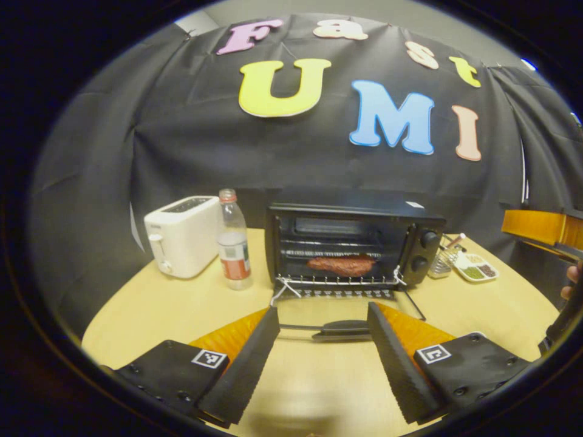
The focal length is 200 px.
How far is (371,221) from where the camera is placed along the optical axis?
1.020 ft

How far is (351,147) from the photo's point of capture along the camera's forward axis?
0.614 m

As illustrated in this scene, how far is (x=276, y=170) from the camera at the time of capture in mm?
660

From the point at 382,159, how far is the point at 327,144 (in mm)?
211

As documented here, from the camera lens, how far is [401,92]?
1.698 feet

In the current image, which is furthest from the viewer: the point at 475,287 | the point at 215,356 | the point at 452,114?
the point at 452,114

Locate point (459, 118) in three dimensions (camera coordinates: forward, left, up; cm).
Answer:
(50.3, -72.6, 53.0)

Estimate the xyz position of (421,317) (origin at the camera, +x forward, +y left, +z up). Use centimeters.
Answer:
(26.7, -24.5, -22.2)

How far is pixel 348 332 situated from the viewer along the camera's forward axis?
250 mm

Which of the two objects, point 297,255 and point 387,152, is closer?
point 297,255

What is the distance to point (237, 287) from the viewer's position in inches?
15.40

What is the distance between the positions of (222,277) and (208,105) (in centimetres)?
68.1

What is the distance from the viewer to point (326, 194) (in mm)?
447

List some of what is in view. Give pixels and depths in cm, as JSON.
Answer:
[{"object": "black electric oven", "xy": [352, 233], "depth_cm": 57.9}, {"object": "white toaster", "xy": [180, 234], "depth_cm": 37.3}, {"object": "plastic bottle", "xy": [233, 240], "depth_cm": 35.3}]

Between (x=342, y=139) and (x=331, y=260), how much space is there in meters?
0.479

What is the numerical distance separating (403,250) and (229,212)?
1.140 feet

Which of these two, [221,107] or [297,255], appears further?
[221,107]

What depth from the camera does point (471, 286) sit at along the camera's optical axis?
310 millimetres
